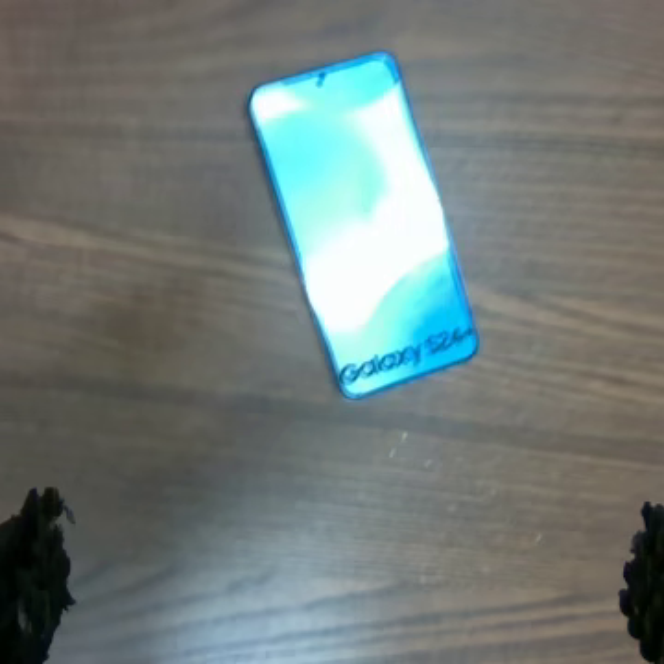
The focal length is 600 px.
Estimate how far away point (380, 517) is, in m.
0.317
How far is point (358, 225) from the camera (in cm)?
29.3
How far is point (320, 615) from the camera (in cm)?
31.6
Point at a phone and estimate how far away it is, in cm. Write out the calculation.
Pixel: (331, 113)
Opposite edges: (318, 69), (412, 376)
Apparent size = sqrt((412 - 318)**2 + (376 - 69)**2) = 321 px
Actual size ~ 15.5 cm
Depth = focal length * actual size / apparent size = 600 * 15.5 / 321 = 29.0 cm
